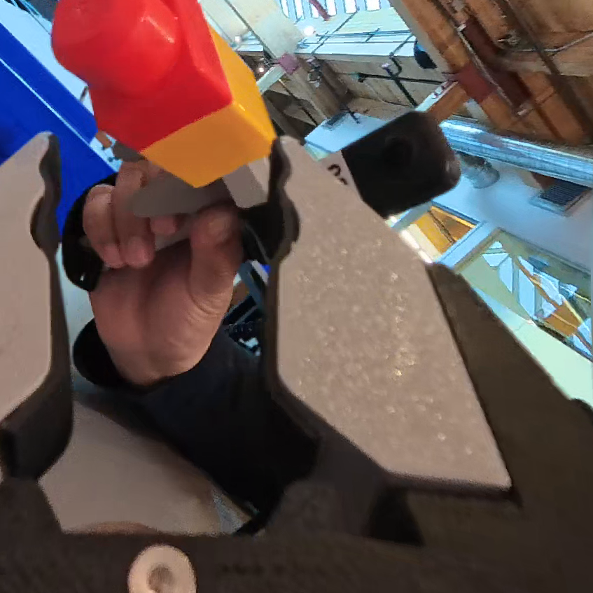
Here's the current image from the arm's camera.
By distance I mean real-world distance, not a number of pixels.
The distance from the point at (517, 131) to the point at (77, 381) is 531.1 centimeters.
The scene depth at the point at (5, 412) is 6.6 centimeters.
The scene depth at the point at (103, 237) is 26.1 centimeters.
From the lens, the point at (77, 381) is about 36.5 centimeters away.
Between the point at (12, 431) and the point at (517, 131), the object deeper in the scene is the point at (517, 131).
The point at (576, 128) appears at a camera distance of 498.4 centimeters.
The vector from the point at (103, 237) to the point at (576, 128) has a length of 541.4 centimeters.
